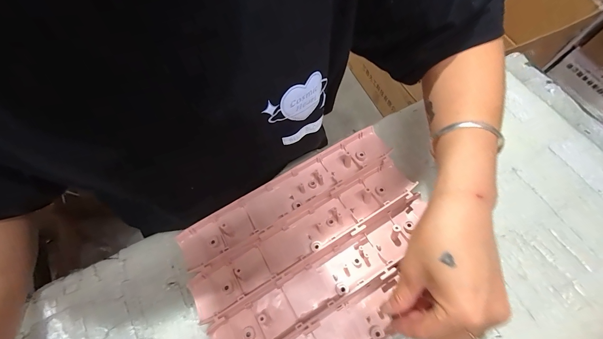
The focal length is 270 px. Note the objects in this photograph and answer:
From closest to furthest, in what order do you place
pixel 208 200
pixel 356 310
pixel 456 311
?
1. pixel 456 311
2. pixel 356 310
3. pixel 208 200

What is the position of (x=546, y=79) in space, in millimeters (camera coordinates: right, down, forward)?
(370, -136, 406)

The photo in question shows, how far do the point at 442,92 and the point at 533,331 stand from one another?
26.3 cm

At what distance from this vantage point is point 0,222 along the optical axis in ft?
0.90

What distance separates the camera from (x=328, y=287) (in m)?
0.29

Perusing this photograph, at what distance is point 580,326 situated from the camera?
276mm

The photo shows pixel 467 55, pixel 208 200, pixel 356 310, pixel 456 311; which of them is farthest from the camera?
pixel 208 200

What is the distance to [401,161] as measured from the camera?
1.158ft

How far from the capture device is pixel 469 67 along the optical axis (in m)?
0.24

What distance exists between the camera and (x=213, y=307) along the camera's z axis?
0.28m

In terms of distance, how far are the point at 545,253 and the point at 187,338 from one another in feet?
1.32

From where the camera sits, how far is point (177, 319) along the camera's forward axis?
28.4 centimetres

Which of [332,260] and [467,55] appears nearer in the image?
[467,55]

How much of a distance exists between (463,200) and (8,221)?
43.6 cm

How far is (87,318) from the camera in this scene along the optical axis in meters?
0.28

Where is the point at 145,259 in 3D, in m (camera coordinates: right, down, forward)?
(-0.178, 0.103, 0.306)

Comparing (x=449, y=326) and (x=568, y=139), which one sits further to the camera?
(x=568, y=139)

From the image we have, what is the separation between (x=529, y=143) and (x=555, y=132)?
44 millimetres

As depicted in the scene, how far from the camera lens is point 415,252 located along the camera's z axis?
20.6 centimetres

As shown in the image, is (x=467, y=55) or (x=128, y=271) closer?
(x=467, y=55)

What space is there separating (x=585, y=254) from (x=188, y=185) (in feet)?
1.53

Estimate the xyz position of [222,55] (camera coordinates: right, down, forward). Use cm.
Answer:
(-9.8, -14.1, 33.3)

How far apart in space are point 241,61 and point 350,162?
0.19m
